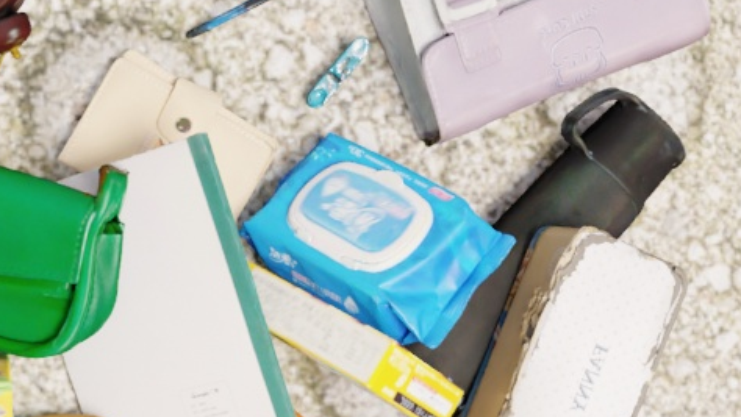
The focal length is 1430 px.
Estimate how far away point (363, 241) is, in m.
0.836
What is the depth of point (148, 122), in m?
0.875
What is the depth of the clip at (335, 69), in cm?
90.8
